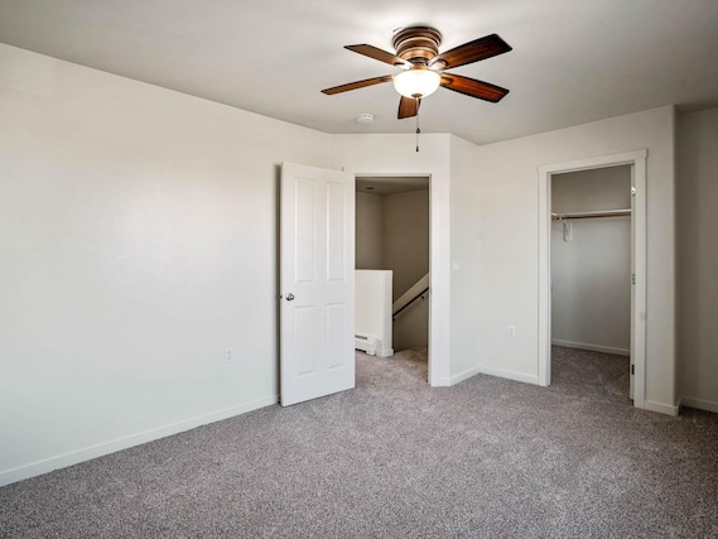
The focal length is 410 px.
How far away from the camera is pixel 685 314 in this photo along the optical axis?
3.38 meters

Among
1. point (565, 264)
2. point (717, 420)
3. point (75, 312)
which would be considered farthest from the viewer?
point (565, 264)

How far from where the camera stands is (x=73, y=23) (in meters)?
2.11

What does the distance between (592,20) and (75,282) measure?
10.5 ft

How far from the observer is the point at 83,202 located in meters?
2.56

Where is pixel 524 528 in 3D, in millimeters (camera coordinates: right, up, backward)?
(750, -1170, -1847)

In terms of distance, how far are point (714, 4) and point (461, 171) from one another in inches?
89.7

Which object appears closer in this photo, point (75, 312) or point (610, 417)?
point (75, 312)

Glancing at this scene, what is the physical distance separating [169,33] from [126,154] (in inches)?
35.1

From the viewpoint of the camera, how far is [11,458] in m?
2.34

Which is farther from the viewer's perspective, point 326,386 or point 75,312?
point 326,386

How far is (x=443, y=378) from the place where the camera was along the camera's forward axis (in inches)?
153

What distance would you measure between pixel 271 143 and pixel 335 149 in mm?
669

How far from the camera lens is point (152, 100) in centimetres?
284

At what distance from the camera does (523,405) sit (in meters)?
3.37

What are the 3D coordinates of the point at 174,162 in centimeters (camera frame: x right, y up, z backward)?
(-129, 76, -293)

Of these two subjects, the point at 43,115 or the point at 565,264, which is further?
the point at 565,264

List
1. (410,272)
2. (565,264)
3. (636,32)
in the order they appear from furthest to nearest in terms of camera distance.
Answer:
(410,272) > (565,264) > (636,32)

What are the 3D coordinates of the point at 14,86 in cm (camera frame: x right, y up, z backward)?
(-192, 102, -235)

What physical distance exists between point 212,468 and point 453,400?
199cm

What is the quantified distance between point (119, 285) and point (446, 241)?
106 inches

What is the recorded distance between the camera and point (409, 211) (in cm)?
668

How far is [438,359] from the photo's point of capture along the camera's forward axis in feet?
12.8
